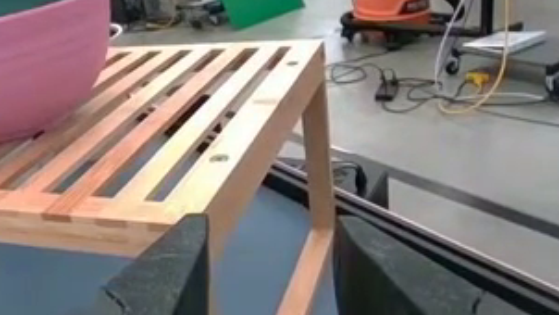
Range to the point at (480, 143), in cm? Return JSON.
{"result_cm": 232.4}
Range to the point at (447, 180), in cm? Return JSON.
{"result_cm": 207.9}
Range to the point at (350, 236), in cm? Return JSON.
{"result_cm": 10.3}
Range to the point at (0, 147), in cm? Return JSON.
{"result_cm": 32.1}
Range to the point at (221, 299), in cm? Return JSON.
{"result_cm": 46.0}
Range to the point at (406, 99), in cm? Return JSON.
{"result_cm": 277.8}
